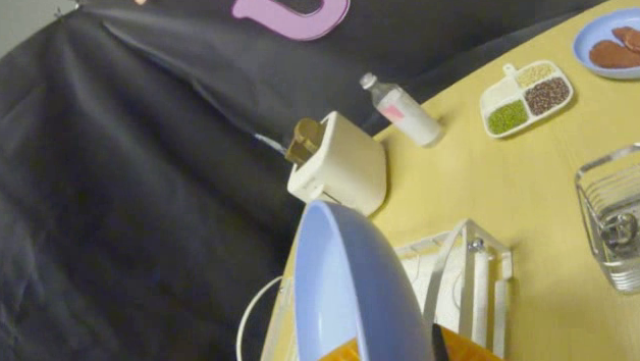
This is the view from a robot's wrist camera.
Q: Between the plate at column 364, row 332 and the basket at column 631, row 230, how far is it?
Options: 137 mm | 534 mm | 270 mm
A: 270 mm
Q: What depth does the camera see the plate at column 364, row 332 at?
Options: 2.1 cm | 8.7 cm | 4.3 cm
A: 8.7 cm
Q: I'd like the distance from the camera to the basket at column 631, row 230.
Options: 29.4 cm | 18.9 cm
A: 18.9 cm
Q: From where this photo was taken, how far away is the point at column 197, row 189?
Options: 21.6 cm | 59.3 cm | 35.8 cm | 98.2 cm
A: 98.2 cm
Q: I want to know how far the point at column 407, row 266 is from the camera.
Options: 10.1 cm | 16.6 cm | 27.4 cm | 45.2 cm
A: 45.2 cm
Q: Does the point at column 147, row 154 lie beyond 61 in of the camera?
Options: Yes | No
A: No
